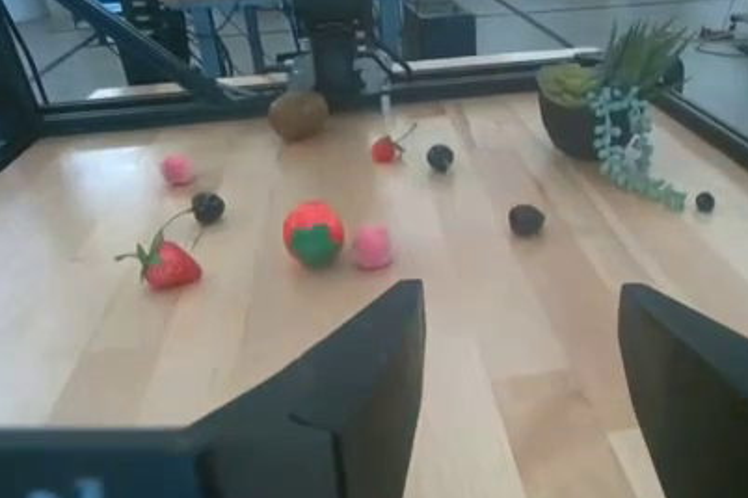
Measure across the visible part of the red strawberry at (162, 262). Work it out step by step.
Real span ~ 3.0 cm
Edge pixels: (147, 281), (176, 245)
Span in pixels = sqrt((176 - 147)**2 + (281 - 245)**2) = 46 px
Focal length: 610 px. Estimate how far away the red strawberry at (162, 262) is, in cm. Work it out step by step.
Depth = focal length * real span / span in pixels = 610 * 3.0 / 46 = 39.8 cm
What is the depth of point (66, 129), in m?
0.673
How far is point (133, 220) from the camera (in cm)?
49.3
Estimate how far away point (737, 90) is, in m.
3.033
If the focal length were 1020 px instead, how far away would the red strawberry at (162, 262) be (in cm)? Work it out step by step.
Depth = focal length * real span / span in pixels = 1020 * 3.0 / 46 = 66.5 cm
